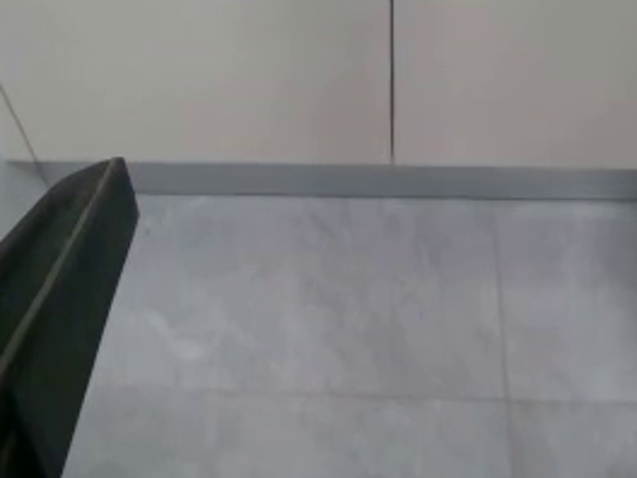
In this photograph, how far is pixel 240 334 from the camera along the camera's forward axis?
0.934 meters

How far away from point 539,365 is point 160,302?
17.91 inches

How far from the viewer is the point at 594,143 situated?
860mm

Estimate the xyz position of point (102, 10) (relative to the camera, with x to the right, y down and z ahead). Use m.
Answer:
(-0.210, -0.225, 0.776)

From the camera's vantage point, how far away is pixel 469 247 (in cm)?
98.6

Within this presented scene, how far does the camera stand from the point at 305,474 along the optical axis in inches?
32.34

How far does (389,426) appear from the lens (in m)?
0.846

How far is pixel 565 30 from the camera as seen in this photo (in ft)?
2.440

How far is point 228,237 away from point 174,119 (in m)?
0.196

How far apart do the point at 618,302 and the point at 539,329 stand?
4.23 inches

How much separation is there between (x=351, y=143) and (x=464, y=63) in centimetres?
16.6

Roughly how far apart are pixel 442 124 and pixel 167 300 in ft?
1.292

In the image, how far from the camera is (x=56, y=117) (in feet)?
2.949

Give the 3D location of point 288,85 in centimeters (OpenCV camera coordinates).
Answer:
(-2.9, -16.4, 83.4)

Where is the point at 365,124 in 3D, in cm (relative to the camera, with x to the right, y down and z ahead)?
(5.5, -12.9, 86.9)

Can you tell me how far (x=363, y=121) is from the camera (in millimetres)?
866

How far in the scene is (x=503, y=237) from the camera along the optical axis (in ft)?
3.256

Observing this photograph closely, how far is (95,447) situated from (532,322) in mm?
506
